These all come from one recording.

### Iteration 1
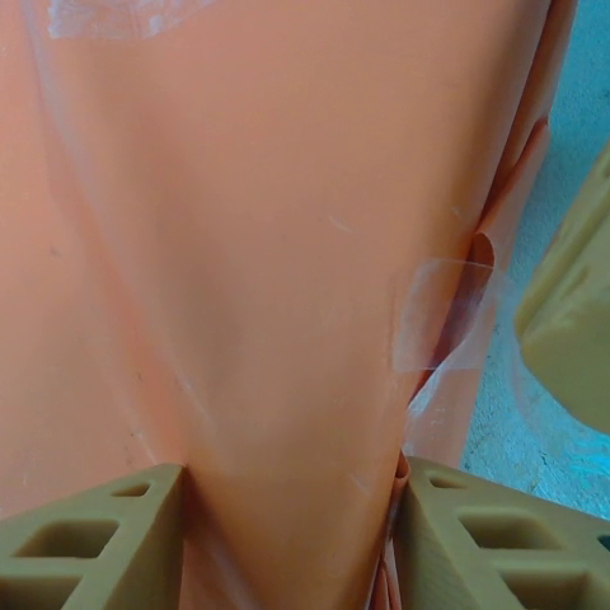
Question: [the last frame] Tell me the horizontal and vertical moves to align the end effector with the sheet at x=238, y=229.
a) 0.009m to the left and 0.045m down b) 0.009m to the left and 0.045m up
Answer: b


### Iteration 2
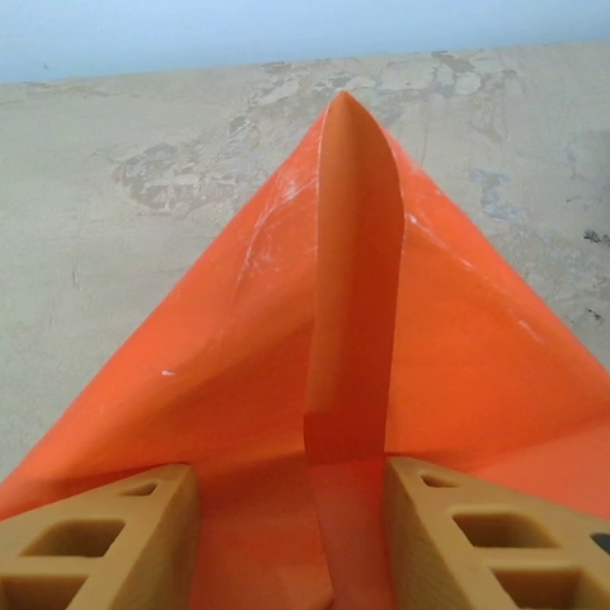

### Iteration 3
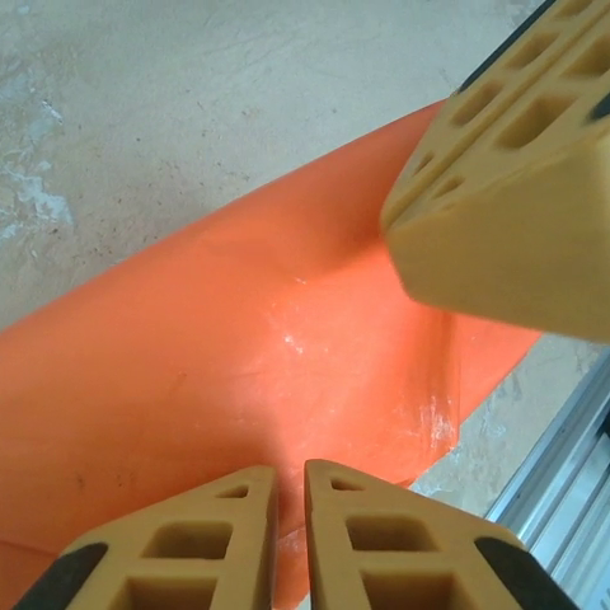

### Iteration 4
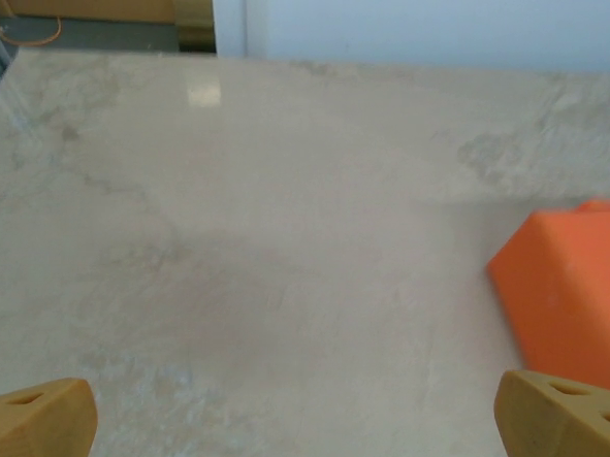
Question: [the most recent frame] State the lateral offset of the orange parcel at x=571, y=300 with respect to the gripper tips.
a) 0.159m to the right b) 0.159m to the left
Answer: a

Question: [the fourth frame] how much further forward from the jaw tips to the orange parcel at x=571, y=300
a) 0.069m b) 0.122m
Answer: b

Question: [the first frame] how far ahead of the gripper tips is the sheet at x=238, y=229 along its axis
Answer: 0.015m

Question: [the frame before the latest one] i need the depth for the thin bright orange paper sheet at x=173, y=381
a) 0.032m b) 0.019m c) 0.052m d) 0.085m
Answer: d

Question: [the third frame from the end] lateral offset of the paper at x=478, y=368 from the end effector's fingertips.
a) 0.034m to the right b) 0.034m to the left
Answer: a

